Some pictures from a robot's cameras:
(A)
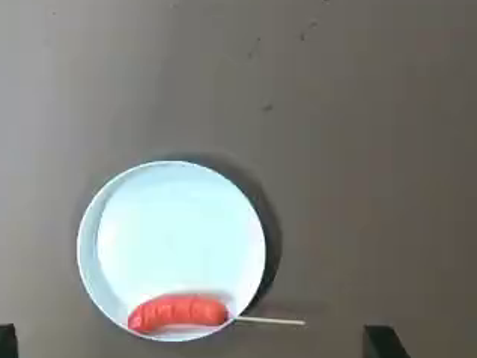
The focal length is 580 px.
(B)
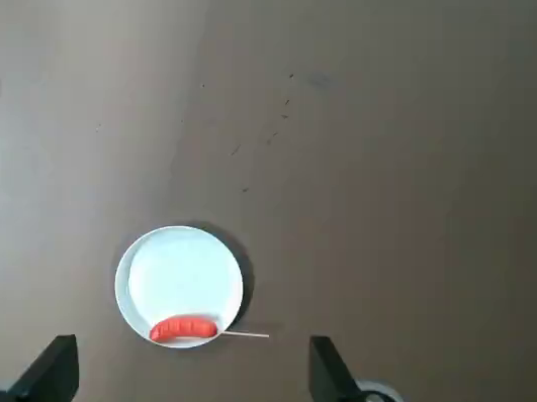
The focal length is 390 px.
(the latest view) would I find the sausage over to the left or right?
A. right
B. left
B. left
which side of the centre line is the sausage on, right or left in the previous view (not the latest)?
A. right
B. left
B. left
